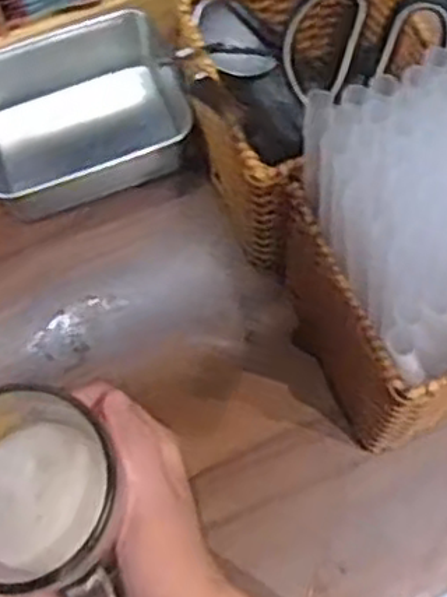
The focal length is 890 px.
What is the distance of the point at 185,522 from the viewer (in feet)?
1.386

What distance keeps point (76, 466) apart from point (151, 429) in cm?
3.7

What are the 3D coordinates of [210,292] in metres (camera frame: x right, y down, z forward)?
(-0.008, -0.005, 0.569)

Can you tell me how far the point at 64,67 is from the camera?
592 millimetres

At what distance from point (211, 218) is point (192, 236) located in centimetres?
1.8

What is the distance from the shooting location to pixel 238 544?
52.7 centimetres

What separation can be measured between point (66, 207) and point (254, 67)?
163 millimetres

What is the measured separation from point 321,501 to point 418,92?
10.15 inches

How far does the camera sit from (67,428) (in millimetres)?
420

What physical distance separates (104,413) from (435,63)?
0.216 metres

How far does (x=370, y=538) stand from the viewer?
1.717 feet

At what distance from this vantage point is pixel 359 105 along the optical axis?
1.225 ft

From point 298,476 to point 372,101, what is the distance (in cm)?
24.6

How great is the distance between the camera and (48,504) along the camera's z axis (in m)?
0.410

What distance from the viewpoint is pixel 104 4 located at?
56.2 centimetres

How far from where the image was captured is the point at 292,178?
1.441ft

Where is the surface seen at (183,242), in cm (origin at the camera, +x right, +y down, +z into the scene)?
(-2.6, -3.7, 58.1)

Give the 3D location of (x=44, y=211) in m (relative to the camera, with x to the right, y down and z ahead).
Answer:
(-0.117, -0.057, 0.577)
